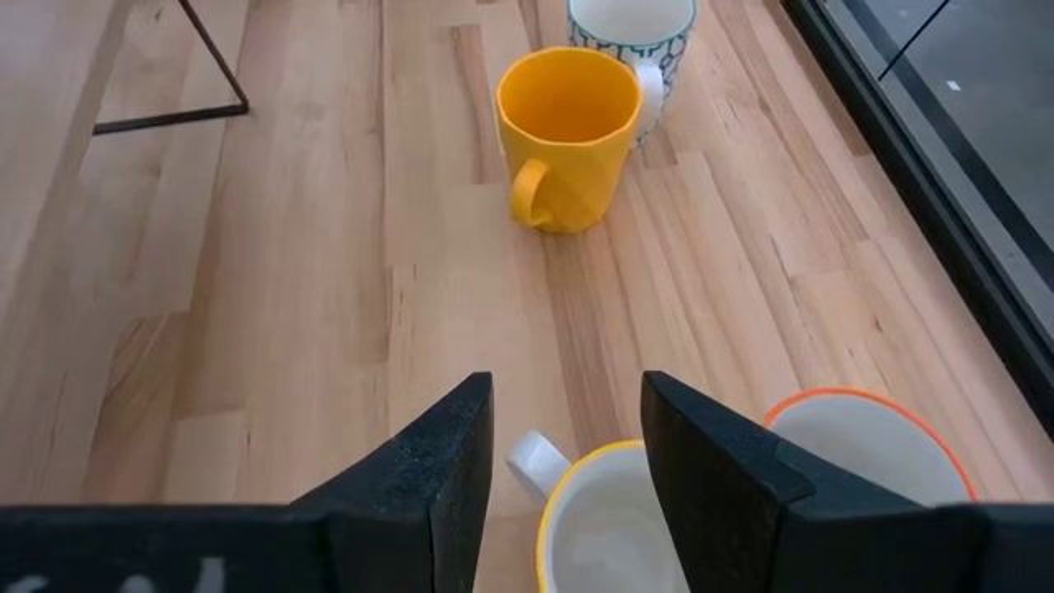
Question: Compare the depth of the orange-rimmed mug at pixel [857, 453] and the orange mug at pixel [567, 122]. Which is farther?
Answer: orange mug

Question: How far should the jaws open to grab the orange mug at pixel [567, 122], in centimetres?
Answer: 8.2

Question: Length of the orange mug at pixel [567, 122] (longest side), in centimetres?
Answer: 12.3

